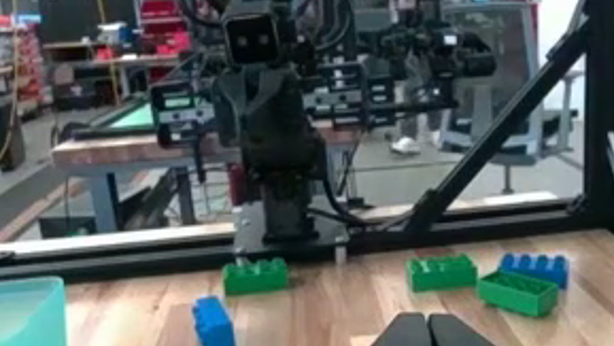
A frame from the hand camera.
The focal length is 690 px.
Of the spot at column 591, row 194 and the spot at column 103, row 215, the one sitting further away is the spot at column 103, row 215.
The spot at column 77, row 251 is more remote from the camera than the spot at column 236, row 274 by 13.3 cm.
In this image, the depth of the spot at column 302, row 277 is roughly 70.1 cm.
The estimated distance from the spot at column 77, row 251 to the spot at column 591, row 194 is 58.7 cm.
